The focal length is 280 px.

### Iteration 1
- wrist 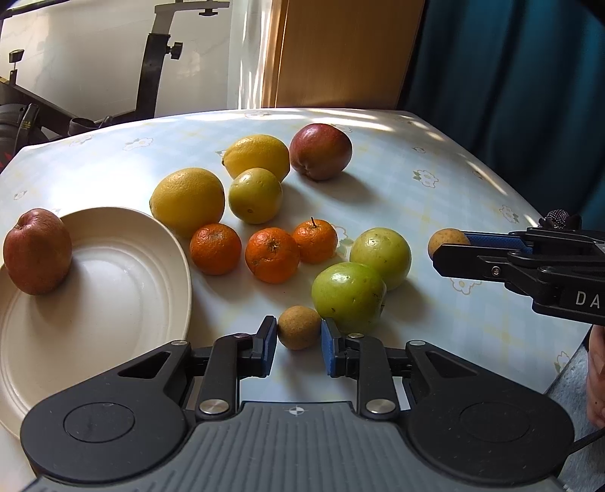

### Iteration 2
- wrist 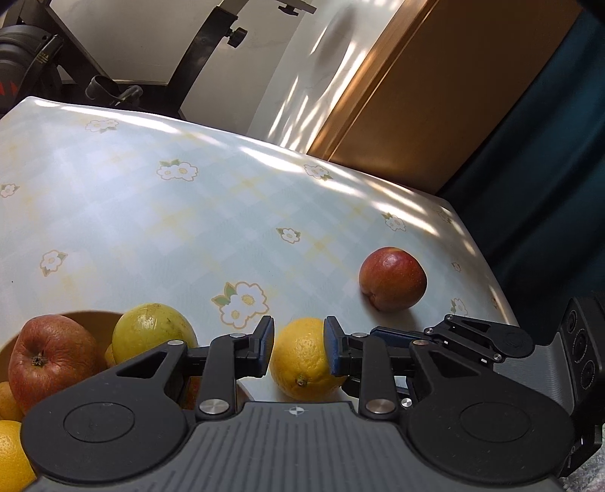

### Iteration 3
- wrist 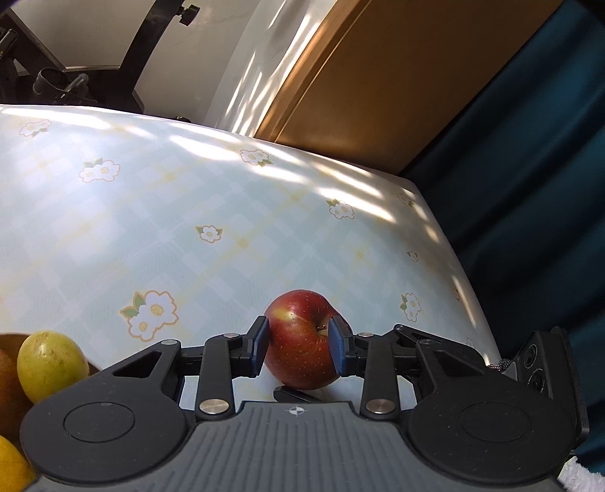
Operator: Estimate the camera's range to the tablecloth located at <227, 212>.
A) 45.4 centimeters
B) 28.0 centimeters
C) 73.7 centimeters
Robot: B
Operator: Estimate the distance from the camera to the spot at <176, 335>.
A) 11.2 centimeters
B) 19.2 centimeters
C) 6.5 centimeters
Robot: B
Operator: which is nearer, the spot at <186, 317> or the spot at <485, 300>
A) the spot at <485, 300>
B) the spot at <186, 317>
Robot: B
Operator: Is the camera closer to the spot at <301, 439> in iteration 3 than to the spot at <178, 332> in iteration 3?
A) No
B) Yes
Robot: B
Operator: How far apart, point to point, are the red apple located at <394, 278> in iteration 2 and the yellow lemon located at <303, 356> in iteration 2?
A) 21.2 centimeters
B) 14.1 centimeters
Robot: B
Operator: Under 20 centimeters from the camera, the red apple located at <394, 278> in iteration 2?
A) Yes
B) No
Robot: B
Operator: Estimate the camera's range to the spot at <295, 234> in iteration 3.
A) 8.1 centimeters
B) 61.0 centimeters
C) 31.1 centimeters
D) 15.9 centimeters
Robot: C
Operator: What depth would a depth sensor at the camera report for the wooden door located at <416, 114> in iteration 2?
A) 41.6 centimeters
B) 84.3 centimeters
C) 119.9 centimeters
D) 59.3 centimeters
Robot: A
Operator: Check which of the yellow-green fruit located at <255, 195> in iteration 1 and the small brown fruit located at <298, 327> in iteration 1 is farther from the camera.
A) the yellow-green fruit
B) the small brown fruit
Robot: A
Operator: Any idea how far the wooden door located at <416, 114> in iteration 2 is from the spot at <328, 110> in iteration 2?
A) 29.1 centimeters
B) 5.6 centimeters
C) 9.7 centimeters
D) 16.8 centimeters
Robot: D
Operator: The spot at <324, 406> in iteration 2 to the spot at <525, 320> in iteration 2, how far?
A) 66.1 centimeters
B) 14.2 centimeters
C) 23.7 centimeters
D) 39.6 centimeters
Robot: A
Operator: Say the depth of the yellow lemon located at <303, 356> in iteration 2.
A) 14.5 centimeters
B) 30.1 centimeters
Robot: A
